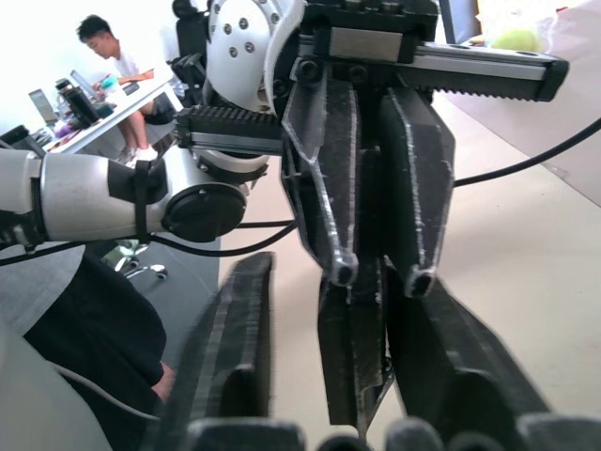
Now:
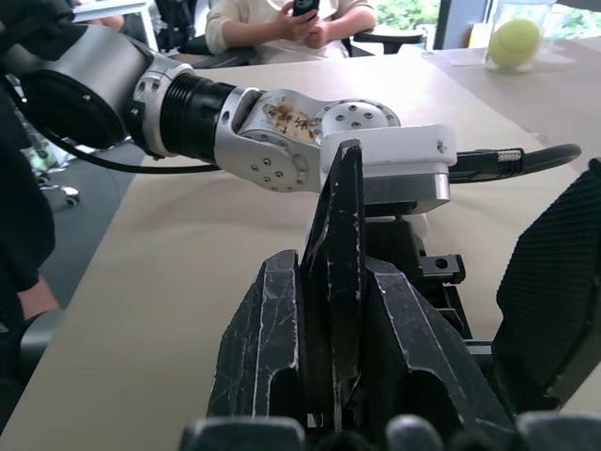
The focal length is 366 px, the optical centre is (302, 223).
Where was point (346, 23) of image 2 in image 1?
hidden
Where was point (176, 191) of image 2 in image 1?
hidden
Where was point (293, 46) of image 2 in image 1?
hidden
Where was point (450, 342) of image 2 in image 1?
on the gripper
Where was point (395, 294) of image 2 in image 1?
on the gripper
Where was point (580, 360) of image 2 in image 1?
on the gripper
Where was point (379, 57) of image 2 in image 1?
hidden
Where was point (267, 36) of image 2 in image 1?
hidden
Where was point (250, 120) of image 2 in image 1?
moved
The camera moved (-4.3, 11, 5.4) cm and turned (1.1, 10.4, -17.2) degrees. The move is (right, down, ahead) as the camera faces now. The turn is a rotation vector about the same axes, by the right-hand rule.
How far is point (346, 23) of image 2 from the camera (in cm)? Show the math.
Same point in image 1: hidden, so can't triangulate
Estimated depth ≈ 109.5 cm
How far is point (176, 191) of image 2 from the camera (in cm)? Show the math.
Same point in image 1: hidden, so can't triangulate
Estimated depth ≈ 31.1 cm
